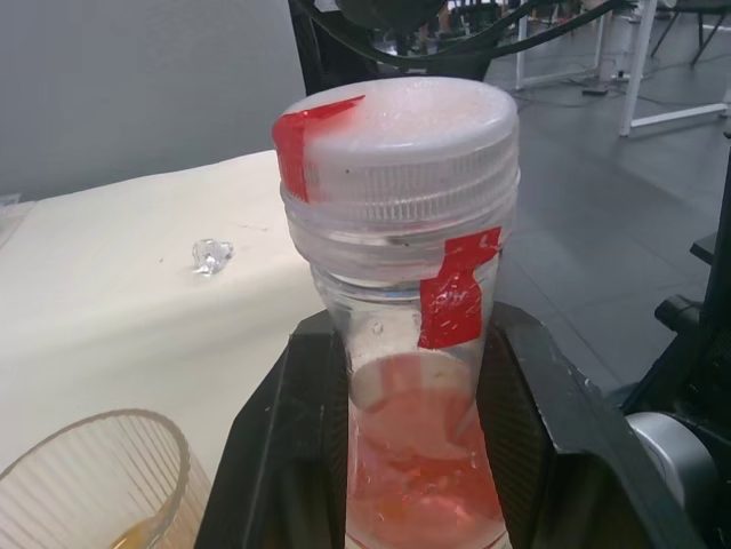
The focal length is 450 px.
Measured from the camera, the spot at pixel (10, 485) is 15 centimeters away.
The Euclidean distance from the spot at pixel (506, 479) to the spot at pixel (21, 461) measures 17 centimeters.
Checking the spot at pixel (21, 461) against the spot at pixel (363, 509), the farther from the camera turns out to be the spot at pixel (21, 461).
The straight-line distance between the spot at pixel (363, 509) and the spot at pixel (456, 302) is 6 centimeters.
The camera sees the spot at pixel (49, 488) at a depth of 15 centimeters.
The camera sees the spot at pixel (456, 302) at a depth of 7 centimeters.
